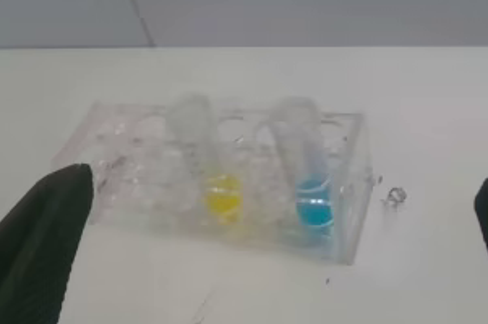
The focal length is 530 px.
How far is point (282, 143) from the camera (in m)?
0.324
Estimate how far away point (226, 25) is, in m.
0.568
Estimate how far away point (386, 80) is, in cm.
49.4
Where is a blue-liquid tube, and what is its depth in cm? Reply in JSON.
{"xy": [299, 154], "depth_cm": 32.8}
